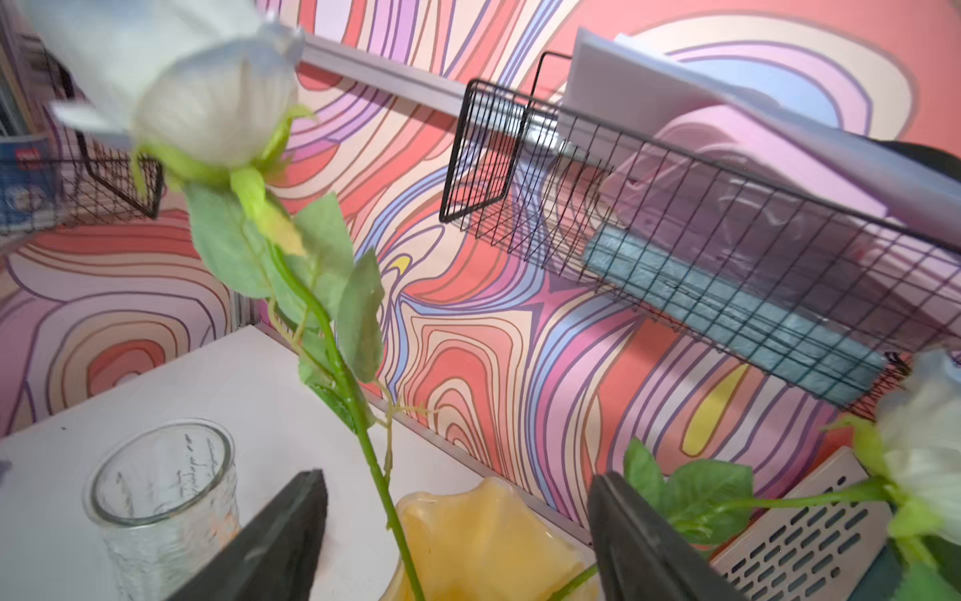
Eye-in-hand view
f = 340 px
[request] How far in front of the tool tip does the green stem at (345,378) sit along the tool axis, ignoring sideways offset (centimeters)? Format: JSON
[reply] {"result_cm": 6.5}
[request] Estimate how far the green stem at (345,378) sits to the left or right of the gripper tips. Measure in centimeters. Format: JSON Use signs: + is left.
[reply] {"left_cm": 5.8}
